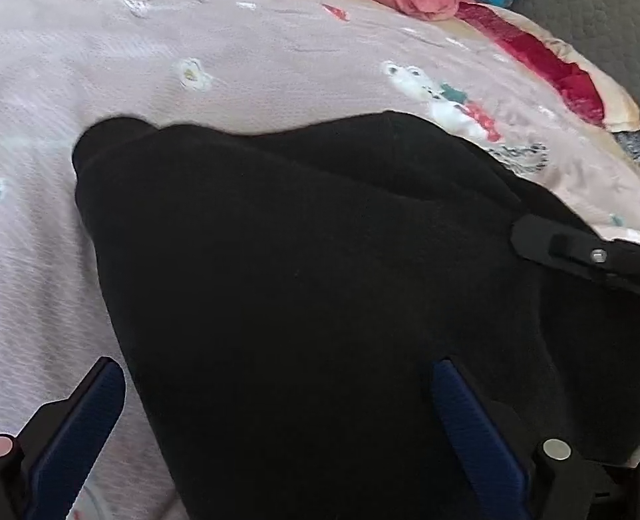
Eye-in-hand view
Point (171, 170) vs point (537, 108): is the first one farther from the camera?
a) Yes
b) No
b
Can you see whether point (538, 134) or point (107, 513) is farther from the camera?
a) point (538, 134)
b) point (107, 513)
a
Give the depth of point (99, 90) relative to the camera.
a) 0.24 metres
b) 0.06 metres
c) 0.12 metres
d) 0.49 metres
a
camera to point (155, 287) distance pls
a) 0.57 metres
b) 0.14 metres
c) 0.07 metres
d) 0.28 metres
b
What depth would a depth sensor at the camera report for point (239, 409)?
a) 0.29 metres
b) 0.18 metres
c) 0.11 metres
c
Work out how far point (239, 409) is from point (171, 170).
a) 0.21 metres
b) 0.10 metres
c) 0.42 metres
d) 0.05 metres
b
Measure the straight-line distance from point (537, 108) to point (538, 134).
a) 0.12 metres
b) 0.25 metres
a
